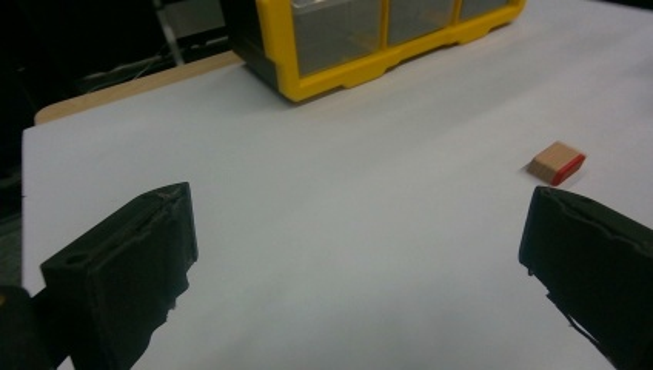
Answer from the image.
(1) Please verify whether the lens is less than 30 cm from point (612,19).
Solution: nope
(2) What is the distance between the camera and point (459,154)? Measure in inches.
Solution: That's 11.5 in.
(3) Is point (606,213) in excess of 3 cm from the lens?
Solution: yep
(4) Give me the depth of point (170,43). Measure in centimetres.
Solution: Maybe 144.8 cm.
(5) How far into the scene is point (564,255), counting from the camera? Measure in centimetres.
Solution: I'd estimate 7.7 cm.
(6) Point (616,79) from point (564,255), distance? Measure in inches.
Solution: I get 16.3 in.
